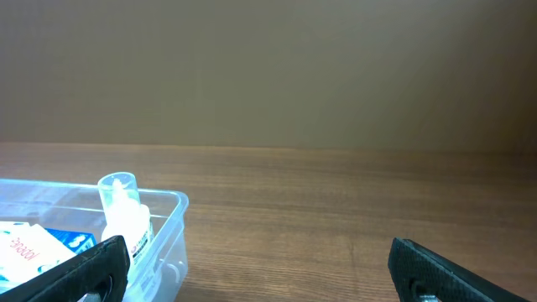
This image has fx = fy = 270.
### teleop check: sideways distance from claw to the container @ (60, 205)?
Left 25.7 cm

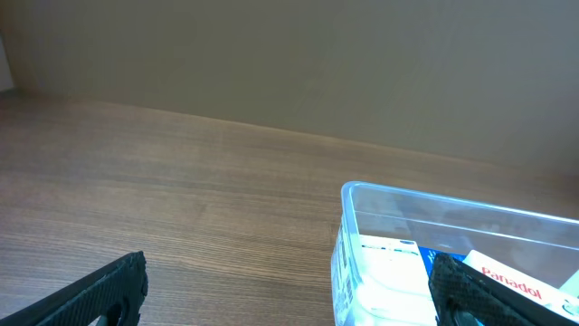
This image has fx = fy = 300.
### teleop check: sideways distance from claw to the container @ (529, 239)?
Right 26.8 cm

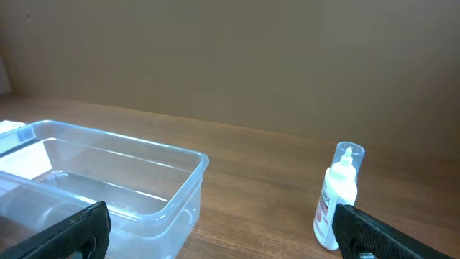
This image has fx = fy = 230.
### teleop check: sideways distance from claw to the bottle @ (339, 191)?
Right 12.7 cm

